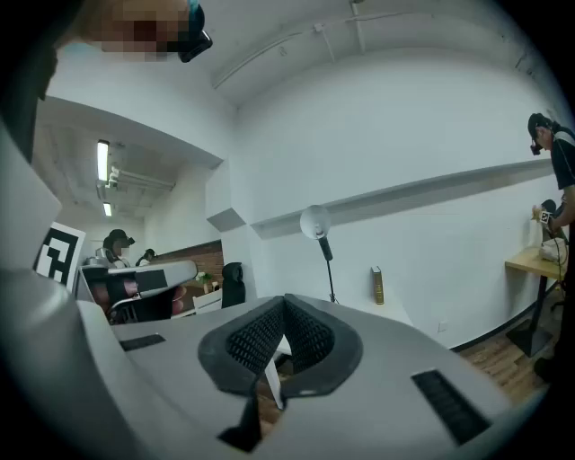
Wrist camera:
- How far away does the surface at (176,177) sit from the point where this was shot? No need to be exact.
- 244 cm.
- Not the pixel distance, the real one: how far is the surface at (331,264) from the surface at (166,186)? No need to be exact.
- 363 cm.
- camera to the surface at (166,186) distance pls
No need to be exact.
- 244 cm.
